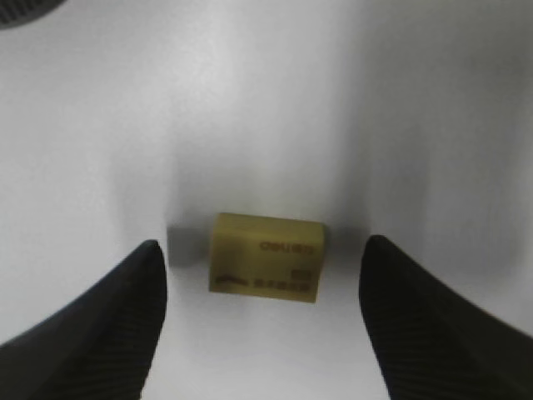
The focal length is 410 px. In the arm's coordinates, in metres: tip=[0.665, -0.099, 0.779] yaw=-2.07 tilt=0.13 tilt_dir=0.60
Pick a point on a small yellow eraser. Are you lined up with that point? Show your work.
Small yellow eraser: at (267, 257)
Going straight down, the gripper lands at: (264, 270)
Gap right in the picture ~ 0.001 m
Gap up in the picture ~ 0.007 m
Picture right, in the arm's axes = (cos(yaw), sin(yaw)) = (cos(-2.07), sin(-2.07)) = (-0.479, -0.878)
Picture up, in the arm's axes = (-sin(yaw), cos(yaw)) = (0.878, -0.479)
Move = gap right * picture right + gap up * picture up = 0.001 * (-0.479, -0.878) + 0.007 * (0.878, -0.479) = (0.006, -0.004) m
New position = tip + move = (0.665, -0.099) + (0.006, -0.004) = (0.671, -0.103) m
Length of the move = sqrt(0.006**2 + (-0.004)**2) = 0.007 m
Lined up (within 0.02 m)? 0.007 < 0.02, so yes
